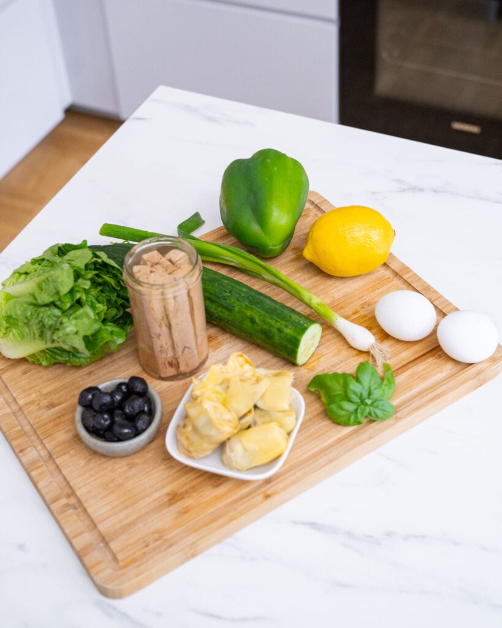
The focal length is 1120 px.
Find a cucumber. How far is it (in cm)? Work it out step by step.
Position in the image: (258, 317)
Opposite edges: (202, 285), (315, 349)
Apparent size = √((315 − 202)² + (349 − 285)²) = 130 px
Physical size ≈ 11.8 cm
Depth = focal length × physical size ÷ apparent size = 1120 × 11.8 ÷ 130 = 101.7 cm
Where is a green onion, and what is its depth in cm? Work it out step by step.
Position in the image: (260, 271)
Opposite edges: (104, 224), (385, 349)
Apparent size = √((385 − 104)² + (349 − 224)²) = 308 px
Physical size ≈ 29.6 cm
Depth = focal length × physical size ÷ apparent size = 1120 × 29.6 ÷ 308 = 107.6 cm
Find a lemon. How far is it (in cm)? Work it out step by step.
Position in the image: (349, 241)
Opposite edges: (303, 251), (394, 232)
Apparent size = √((394 − 303)² + (251 − 232)²) = 93 px
Physical size ≈ 8.7 cm
Depth = focal length × physical size ÷ apparent size = 1120 × 8.7 ÷ 93 = 104.8 cm
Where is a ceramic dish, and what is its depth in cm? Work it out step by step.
Position in the image: (216, 454)
Opposite edges: (167, 447), (292, 444)
Apparent size = √((292 − 167)² + (447 − 444)²) = 125 px
Physical size ≈ 10.3 cm
Depth = focal length × physical size ÷ apparent size = 1120 × 10.3 ÷ 125 = 92.3 cm
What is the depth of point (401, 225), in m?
1.161
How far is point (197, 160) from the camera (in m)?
1.250
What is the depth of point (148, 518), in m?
0.905
